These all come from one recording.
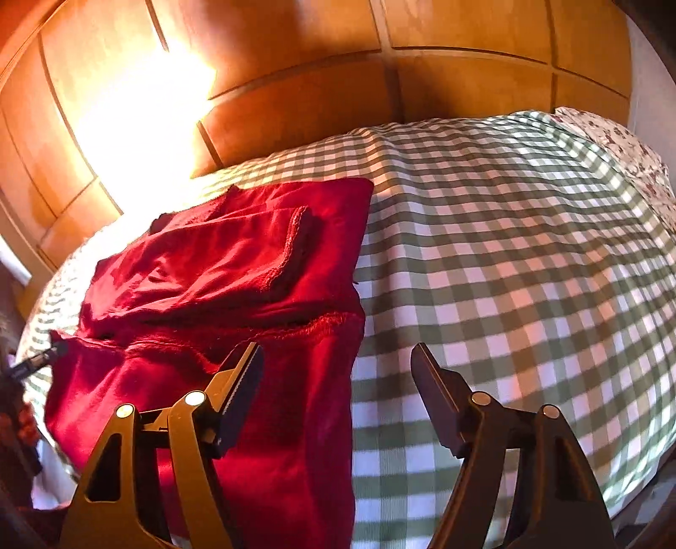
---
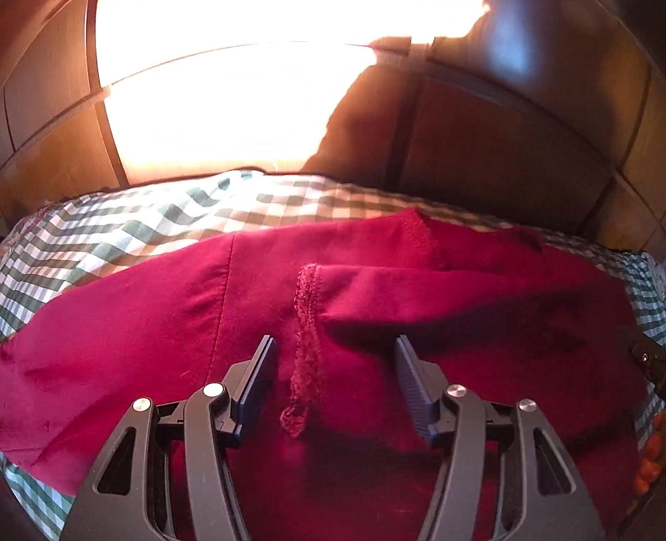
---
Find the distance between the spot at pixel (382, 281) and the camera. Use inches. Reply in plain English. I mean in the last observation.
The spot at pixel (382, 281) sits 5.0 inches from the camera.
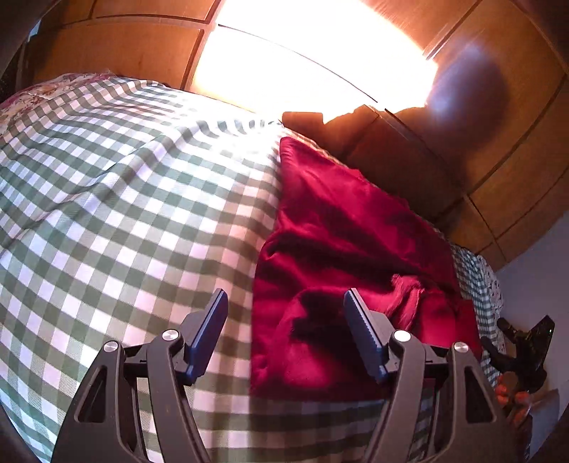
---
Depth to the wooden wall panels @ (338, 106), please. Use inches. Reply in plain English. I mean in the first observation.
Looking through the camera, the wooden wall panels @ (338, 106) are about 16.1 inches away.
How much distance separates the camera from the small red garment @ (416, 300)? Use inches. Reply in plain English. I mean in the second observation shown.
The small red garment @ (416, 300) appears at a camera distance of 4.7 inches.
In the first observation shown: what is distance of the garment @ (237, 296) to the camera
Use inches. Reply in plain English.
The photo places the garment @ (237, 296) at a depth of 6.5 inches.
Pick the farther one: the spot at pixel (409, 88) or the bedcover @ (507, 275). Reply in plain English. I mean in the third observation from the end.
Checking the spot at pixel (409, 88) against the bedcover @ (507, 275), the farther from the camera turns out to be the spot at pixel (409, 88).
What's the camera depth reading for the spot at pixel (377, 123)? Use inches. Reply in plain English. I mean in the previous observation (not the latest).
The spot at pixel (377, 123) is at a depth of 8.9 inches.
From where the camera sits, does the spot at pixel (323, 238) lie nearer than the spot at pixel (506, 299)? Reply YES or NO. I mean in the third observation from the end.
NO.
